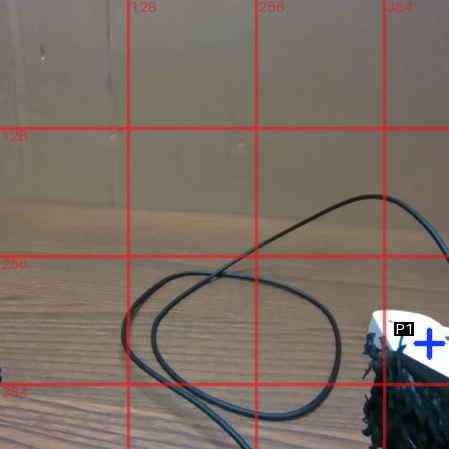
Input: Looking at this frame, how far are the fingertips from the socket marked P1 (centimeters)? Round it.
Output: about 27 centimeters
